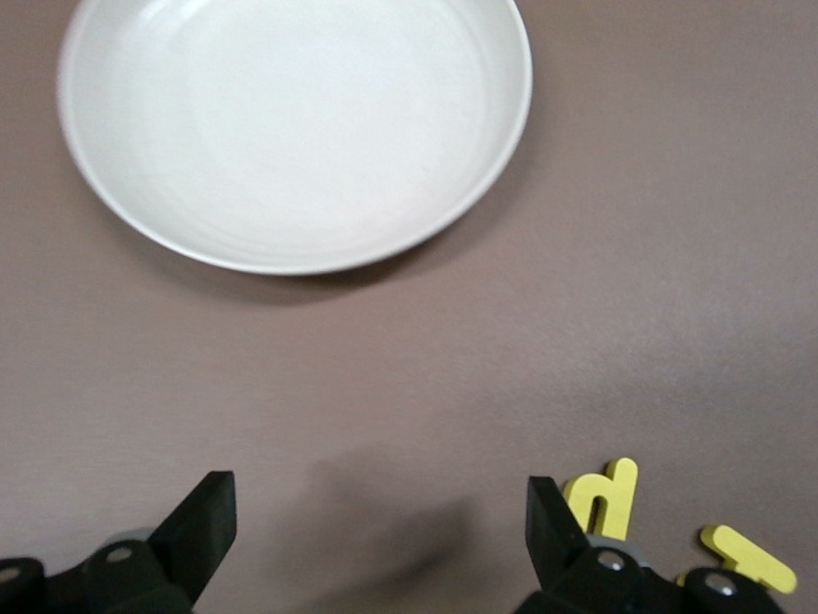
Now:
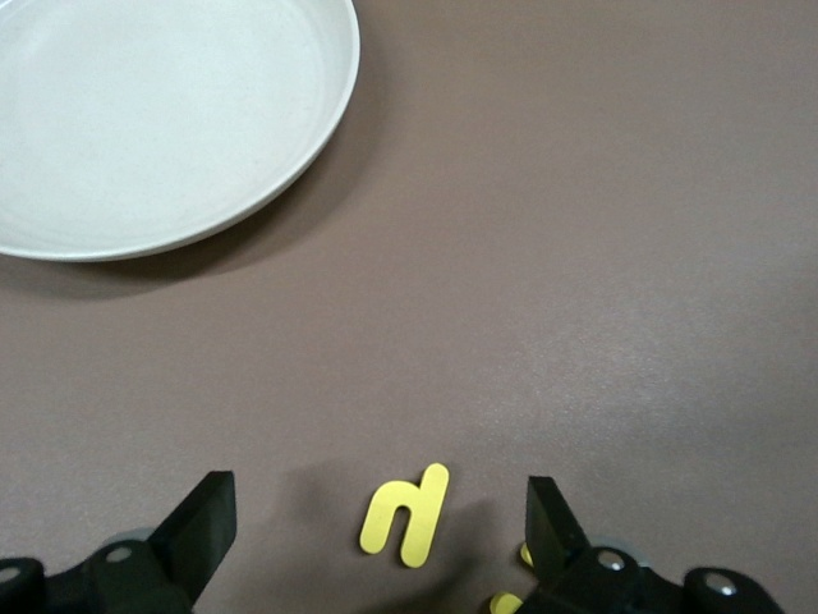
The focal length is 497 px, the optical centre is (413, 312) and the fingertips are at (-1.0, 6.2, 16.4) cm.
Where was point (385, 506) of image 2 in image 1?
[581, 496]
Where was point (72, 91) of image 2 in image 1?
[240, 99]
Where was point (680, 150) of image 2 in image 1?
out of view
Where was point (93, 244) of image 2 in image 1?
[285, 253]
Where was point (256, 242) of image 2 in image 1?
[433, 248]
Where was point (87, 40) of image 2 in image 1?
[246, 46]
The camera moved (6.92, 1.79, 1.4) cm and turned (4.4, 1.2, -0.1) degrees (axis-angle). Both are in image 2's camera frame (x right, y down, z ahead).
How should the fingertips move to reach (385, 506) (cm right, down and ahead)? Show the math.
In image 1: (581, 496)
Lens distortion: small
With the camera's turn undone = (581, 496) rotated by (-4.4, -1.2, 0.1) degrees = (574, 540)
Parallax in x = 574 - 385 = 189 px
Pixels from centre = 574 - 413 = 161 px
Depth = (focal length * move right - pixels from centre * move ahead) / parallax = (497 * 6.92 - 161 * 1.4) / 189 = (3439.24 - 225.4) / 189 = 3213.84 / 189 = 17.0 cm
Right of the camera = (x - centre x) * depth / focal length = (385 - 413) * 17.0 / 497 = -1.0 cm
Down from the camera = (y - centre y) * depth / focal length = (506 - 312) * 17.0 / 497 = 6.6 cm
Offset = (right, down, depth) - fingertips = (-1.0, 6.6, 17.0) - (-1.0, 6.2, 16.4) = (0.0, 0.4, 0.6) cm
If I closed now, would that point be between the fingertips? maybe
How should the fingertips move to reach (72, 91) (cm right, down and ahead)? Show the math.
In image 1: (240, 99)
Lens distortion: small
With the camera's turn undone = (240, 99) rotated by (-4.4, -1.2, 0.1) degrees = (234, 141)
Parallax in x = 234 - 72 = 162 px
Pixels from centre = 234 - 413 = -179 px
Depth = (focal length * move right - pixels from centre * move ahead) / parallax = (497 * 6.92 - (-179) * 1.4) / 162 = (3439.24 - (-250.6)) / 162 = 3689.84 / 162 = 22.8 cm
Right of the camera: about -15.8 cm
Down from the camera: about -10.3 cm
Offset = (right, down, depth) - fingertips = (-15.8, -10.3, 22.8) - (-1.0, 6.2, 16.4) = (-14.8, -16.5, 6.4) cm
If I closed now, would that point be between the fingertips? no
